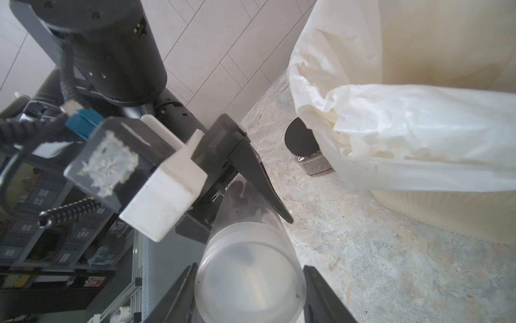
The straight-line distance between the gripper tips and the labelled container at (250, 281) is 10 millimetres.
